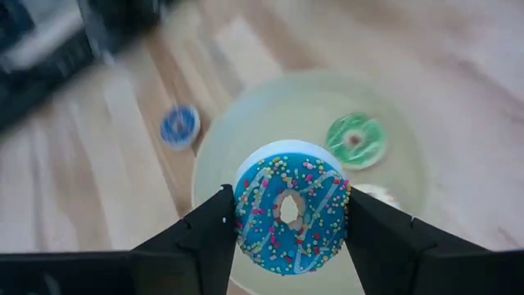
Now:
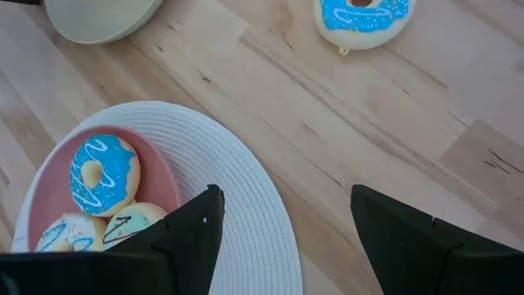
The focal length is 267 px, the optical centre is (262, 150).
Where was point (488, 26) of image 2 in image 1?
out of view
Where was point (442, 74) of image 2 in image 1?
out of view
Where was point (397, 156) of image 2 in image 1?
out of view
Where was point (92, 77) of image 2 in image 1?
out of view
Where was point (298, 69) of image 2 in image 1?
out of view
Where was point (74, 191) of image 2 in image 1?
out of view
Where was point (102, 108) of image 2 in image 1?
out of view
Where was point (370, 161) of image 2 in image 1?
out of view
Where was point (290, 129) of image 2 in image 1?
out of view
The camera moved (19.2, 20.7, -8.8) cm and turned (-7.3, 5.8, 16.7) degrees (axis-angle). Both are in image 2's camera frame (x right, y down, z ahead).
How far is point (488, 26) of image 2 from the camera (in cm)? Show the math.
Same point in image 1: out of view, so can't triangulate
Depth ~ 21.0 cm
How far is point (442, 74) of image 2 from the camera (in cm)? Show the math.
Same point in image 1: out of view, so can't triangulate
Depth ~ 21.6 cm
